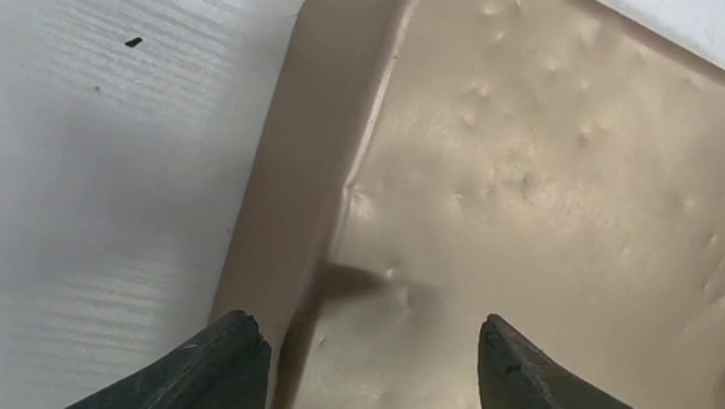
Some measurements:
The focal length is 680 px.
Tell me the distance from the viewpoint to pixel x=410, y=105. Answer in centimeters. The camera is 15.0 centimeters from pixel x=410, y=105.
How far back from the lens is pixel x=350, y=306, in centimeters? It's about 15.3 centimeters away.
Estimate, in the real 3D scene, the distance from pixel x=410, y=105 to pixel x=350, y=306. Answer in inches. ~1.8 inches
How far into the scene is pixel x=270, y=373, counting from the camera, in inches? It's about 6.0 inches away.
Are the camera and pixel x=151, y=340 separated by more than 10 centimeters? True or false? true
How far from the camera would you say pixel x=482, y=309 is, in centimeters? It's roughly 16.8 centimeters from the lens.
